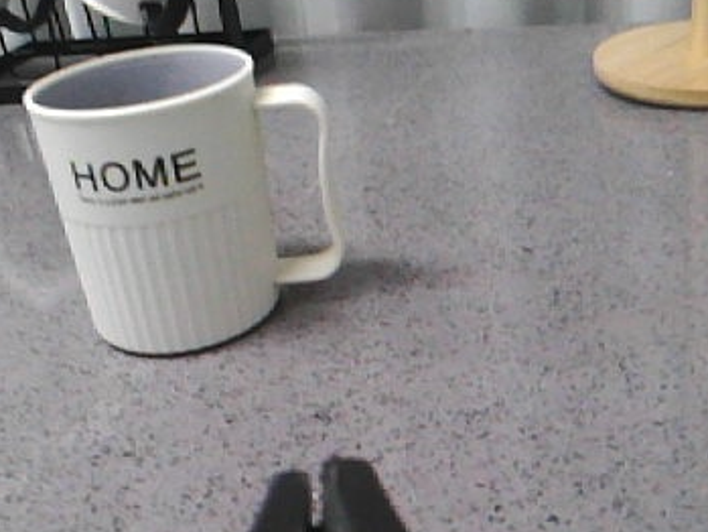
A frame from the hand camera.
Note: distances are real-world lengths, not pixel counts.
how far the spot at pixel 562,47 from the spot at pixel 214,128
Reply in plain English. The distance separating the spot at pixel 562,47 and the spot at pixel 214,128 is roughly 39.8 cm.
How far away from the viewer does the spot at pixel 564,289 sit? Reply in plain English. The spot at pixel 564,289 is at a depth of 38.5 cm.
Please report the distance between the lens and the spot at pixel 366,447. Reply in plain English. The image puts the spot at pixel 366,447 at a depth of 30.9 cm.
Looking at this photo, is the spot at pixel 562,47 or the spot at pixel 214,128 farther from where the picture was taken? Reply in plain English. Given the spot at pixel 562,47 and the spot at pixel 214,128, the farther one from the lens is the spot at pixel 562,47.
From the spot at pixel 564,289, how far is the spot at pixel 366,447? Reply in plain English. The real-world distance between the spot at pixel 564,289 and the spot at pixel 366,447 is approximately 11.8 cm.
